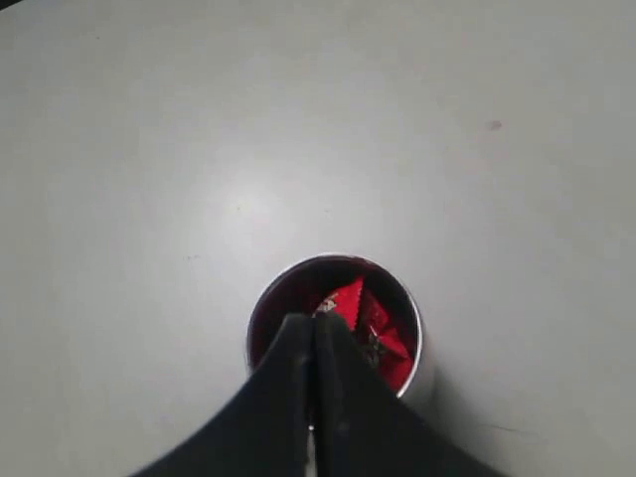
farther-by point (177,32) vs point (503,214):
6.2 in
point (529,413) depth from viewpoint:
8.8 in
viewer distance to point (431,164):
12.0 in
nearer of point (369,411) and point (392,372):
Point (369,411)
